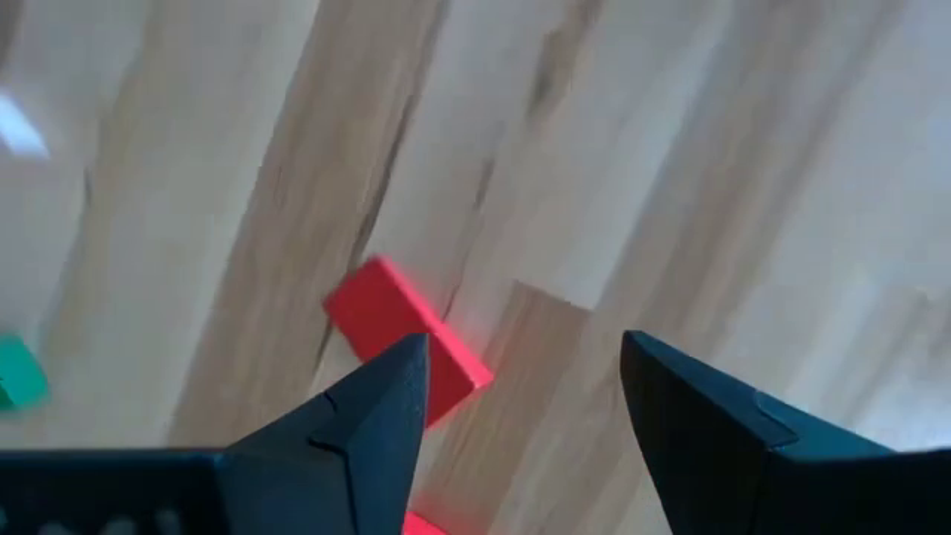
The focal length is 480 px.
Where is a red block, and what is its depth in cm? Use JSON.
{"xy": [378, 311], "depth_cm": 17.1}
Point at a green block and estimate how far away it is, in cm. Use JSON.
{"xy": [21, 372], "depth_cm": 17.1}
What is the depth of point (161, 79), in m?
0.162
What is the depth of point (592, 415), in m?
0.191
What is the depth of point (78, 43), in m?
0.159
